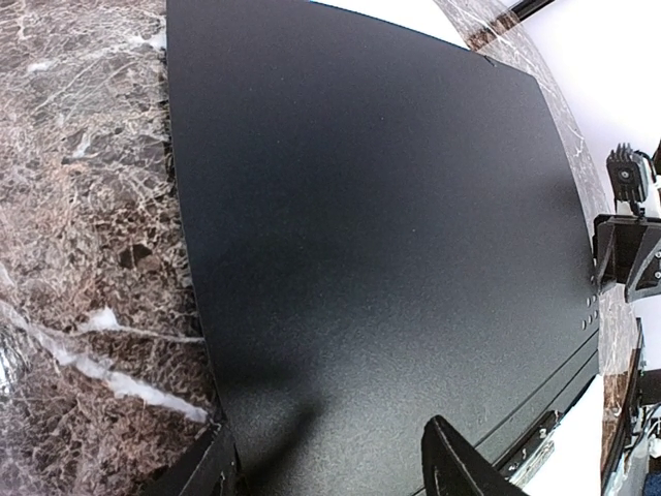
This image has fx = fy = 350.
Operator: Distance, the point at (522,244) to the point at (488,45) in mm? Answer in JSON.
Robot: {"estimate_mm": 266}
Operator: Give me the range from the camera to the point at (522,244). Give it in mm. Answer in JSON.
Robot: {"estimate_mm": 206}
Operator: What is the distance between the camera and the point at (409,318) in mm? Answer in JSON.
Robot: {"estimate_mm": 141}
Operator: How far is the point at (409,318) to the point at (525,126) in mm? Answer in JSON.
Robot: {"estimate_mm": 228}
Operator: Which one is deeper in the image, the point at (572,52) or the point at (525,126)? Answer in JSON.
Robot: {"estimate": "point at (572,52)"}
